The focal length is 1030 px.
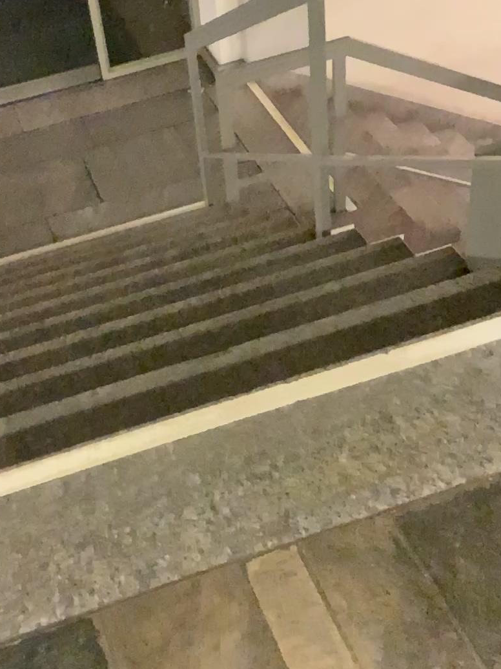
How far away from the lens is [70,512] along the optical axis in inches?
67.0

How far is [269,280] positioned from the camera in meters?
2.81

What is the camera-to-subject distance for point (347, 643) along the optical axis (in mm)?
1493

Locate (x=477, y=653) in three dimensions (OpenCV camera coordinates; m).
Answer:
(0.31, 0.44, 1.47)

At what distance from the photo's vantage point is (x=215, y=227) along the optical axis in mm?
4030

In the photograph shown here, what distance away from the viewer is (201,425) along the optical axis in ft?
5.93

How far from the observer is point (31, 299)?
3356 mm

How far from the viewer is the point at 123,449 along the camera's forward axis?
177cm

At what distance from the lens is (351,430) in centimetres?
179

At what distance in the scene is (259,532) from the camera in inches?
64.7

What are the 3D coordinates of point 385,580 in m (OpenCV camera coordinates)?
(0.20, 0.36, 1.57)

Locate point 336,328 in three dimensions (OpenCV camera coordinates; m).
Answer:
(0.18, -0.01, 2.22)
